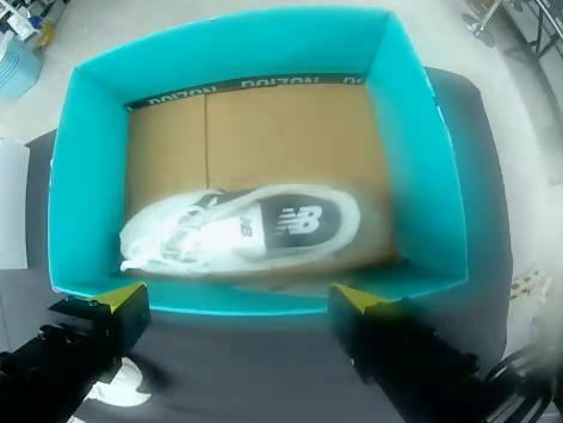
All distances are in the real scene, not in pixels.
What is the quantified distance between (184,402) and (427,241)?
42.6 centimetres

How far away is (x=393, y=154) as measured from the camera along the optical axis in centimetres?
30.5

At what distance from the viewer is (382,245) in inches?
12.58

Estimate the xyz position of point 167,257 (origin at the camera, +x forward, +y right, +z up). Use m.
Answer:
(0.243, -0.118, -0.050)

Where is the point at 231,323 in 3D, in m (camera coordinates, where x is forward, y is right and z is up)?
(0.323, -0.064, -0.157)

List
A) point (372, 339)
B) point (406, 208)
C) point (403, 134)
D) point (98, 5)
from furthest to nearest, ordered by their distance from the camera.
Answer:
point (98, 5)
point (406, 208)
point (403, 134)
point (372, 339)

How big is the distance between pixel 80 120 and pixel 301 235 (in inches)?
11.74

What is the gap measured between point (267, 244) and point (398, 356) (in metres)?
0.183

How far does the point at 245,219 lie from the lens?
9.37 inches

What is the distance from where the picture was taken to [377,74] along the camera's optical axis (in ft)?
0.960

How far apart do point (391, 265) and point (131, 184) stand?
396mm

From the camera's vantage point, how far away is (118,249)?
30.8 cm

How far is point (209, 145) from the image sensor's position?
0.339 metres

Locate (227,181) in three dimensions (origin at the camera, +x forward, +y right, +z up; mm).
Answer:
(334, -73, 41)

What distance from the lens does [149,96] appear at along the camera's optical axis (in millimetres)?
322

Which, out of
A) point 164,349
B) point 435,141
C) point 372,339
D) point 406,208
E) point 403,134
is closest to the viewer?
point 372,339

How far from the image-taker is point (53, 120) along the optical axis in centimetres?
121.0

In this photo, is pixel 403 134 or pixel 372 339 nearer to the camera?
pixel 372 339

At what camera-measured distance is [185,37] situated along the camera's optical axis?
0.218 m

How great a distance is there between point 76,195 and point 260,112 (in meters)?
0.272

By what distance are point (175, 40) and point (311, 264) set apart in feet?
1.049

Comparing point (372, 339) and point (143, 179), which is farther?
point (143, 179)
